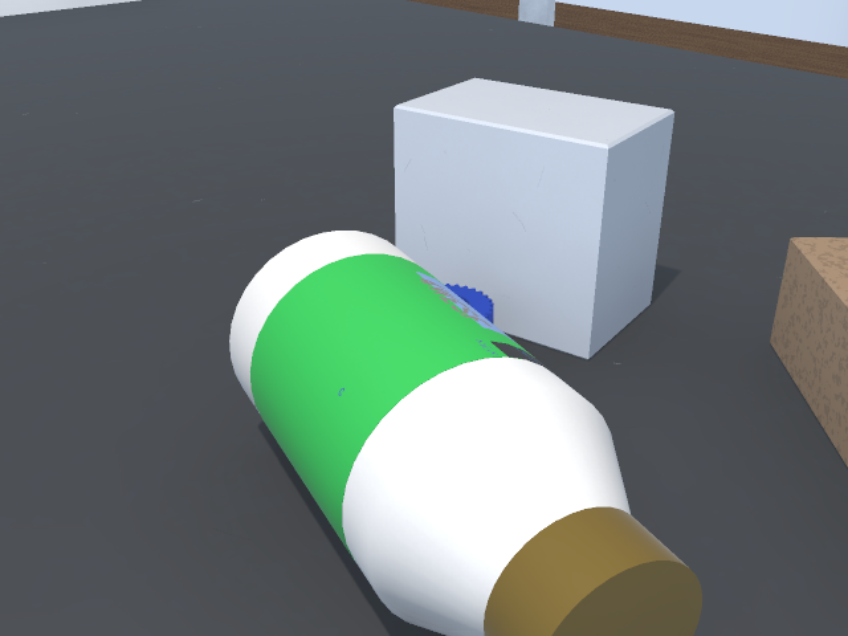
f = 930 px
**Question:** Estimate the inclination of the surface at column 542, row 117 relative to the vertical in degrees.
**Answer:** 90°

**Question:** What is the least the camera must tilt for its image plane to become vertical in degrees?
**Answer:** 28°

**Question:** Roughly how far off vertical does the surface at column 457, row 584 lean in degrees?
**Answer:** 10°

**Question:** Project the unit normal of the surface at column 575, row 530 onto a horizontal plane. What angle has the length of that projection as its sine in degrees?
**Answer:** 8°

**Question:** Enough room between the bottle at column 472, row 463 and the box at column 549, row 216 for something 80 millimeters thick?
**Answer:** no

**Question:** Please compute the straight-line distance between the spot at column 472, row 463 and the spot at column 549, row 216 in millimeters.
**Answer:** 116 millimeters

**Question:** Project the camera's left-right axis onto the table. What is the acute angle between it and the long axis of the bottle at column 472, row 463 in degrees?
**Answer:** 63°

